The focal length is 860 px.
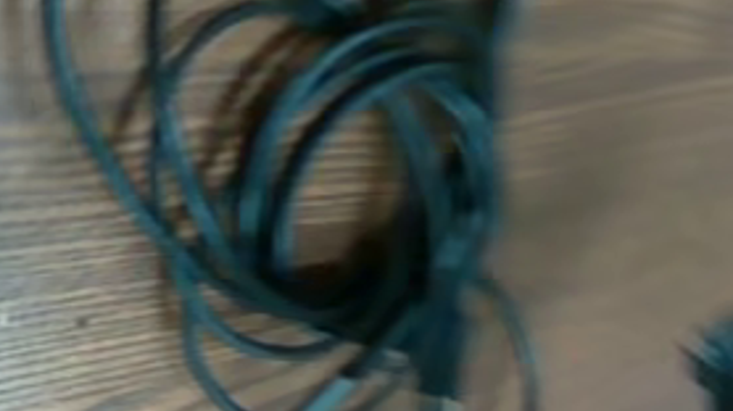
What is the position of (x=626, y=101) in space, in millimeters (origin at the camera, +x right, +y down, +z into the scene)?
(94, -38, 335)

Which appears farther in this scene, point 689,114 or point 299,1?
point 689,114

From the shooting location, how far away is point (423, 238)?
26.4cm

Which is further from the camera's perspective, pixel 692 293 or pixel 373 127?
pixel 692 293

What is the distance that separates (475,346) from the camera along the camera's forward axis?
332mm

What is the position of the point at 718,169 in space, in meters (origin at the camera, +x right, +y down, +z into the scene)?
(0.152, -0.015, 0.402)

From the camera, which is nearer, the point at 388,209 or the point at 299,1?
the point at 299,1

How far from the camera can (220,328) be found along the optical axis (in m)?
0.239

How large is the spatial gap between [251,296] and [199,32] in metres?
0.074

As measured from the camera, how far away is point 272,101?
0.226 metres

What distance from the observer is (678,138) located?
1.215 ft

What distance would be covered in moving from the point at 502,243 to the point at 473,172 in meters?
0.064

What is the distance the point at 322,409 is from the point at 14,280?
0.411ft

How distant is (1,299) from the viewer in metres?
0.195

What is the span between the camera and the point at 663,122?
35.9 centimetres

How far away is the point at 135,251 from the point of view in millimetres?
216

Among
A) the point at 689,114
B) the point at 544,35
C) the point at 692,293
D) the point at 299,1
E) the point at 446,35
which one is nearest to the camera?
the point at 299,1

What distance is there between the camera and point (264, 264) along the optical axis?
238 mm

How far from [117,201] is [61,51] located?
0.041 metres

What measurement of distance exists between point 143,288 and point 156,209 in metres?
0.023

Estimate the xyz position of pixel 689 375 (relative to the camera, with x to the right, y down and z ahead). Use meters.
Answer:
(0.164, 0.088, 0.465)

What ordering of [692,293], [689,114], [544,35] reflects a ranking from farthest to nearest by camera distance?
[692,293]
[689,114]
[544,35]

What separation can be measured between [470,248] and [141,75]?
11.6 cm
